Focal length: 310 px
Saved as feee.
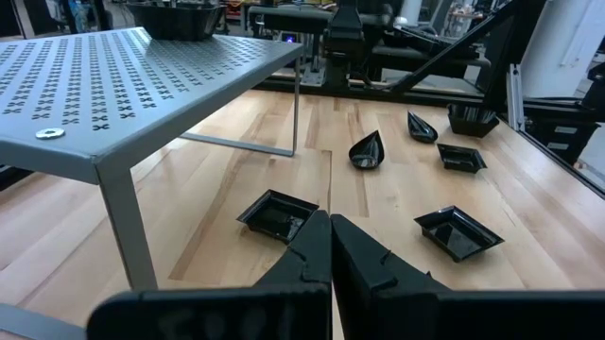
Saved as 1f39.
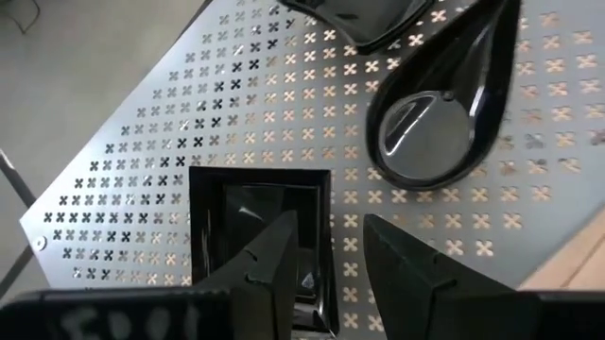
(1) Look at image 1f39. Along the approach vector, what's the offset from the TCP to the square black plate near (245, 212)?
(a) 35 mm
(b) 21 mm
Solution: a
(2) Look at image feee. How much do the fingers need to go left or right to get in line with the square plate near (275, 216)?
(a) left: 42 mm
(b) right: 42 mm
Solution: a
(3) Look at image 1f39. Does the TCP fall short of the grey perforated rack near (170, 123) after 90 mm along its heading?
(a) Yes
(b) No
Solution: a
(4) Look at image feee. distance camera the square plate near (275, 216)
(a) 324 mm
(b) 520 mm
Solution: a
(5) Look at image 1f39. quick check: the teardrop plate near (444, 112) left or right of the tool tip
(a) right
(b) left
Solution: a
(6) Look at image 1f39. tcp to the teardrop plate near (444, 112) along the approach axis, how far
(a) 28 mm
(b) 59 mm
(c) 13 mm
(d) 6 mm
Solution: b
